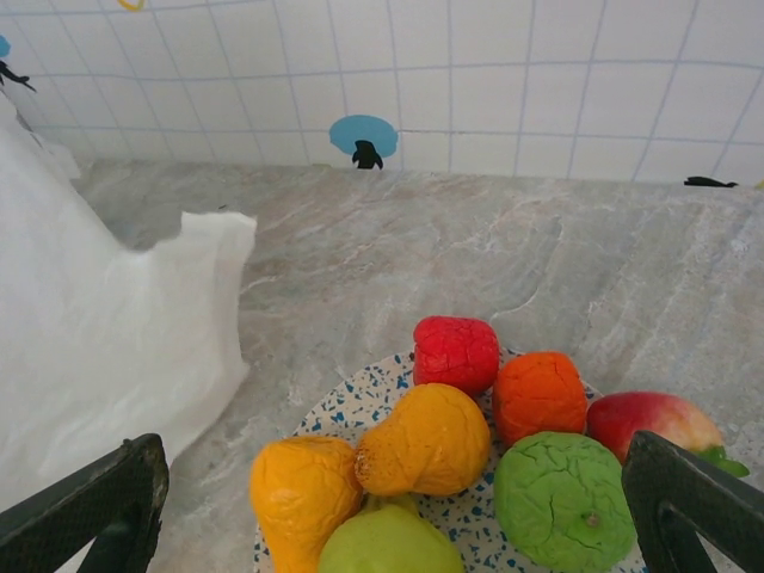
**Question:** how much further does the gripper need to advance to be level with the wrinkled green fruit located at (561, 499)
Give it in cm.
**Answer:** 8.4

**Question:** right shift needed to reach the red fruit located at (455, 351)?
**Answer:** yes

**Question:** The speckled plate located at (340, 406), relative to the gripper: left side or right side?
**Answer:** left

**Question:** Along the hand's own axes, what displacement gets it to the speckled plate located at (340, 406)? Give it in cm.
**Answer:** left 3.8, down 15.7, forward 20.0

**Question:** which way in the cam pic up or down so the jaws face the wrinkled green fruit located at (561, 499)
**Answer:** down

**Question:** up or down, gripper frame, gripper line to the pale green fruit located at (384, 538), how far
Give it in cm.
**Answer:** down 13.2

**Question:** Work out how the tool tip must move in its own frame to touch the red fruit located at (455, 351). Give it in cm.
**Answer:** right 4.0, down 9.8, forward 18.5

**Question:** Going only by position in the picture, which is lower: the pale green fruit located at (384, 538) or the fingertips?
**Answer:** the pale green fruit located at (384, 538)

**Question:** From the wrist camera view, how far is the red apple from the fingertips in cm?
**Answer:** 21.2

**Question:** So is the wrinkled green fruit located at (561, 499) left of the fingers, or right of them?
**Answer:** right

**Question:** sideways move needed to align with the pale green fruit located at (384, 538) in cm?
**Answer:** left 0.4

